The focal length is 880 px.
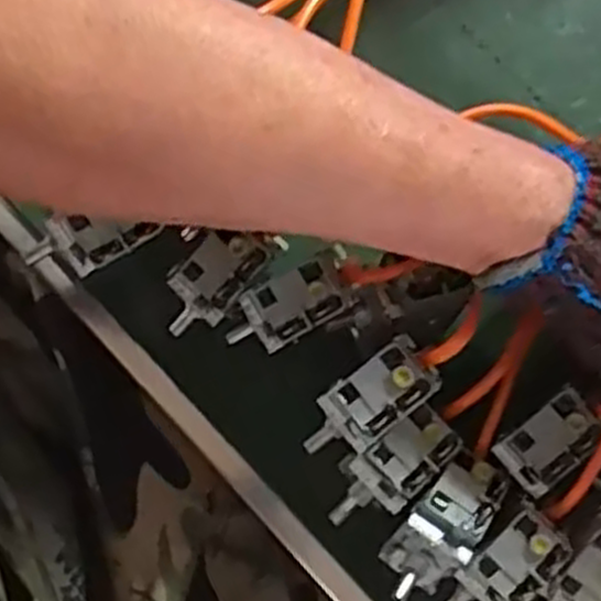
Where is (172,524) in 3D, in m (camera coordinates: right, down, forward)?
(-0.058, 0.101, 0.395)

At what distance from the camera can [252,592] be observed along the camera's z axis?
0.422m

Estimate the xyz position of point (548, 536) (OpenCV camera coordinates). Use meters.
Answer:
(0.088, 0.083, 0.311)

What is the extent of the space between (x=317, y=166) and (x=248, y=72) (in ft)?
0.115

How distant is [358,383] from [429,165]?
0.275ft

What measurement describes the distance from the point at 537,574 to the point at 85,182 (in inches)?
8.07

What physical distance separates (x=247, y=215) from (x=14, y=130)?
75 millimetres

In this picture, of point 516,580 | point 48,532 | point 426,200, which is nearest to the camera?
point 426,200

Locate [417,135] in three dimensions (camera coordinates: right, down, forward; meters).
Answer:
(0.036, -0.050, 0.270)

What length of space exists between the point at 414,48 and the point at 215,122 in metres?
0.172

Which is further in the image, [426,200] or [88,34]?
[426,200]

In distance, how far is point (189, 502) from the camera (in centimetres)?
40.5

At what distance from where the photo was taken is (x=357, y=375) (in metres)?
0.310

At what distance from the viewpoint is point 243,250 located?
12.89 inches

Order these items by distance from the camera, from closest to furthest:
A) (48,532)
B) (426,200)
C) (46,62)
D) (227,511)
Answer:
(46,62), (426,200), (48,532), (227,511)

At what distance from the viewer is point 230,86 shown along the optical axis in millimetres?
254

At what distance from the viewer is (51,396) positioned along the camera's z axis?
16.75 inches

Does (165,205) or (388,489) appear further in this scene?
(388,489)

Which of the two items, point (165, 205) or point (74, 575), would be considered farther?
point (74, 575)

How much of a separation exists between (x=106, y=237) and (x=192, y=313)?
0.052 metres

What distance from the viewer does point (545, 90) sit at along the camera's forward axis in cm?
39.7

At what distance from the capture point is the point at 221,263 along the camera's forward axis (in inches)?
12.97

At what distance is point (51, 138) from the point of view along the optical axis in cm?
25.7
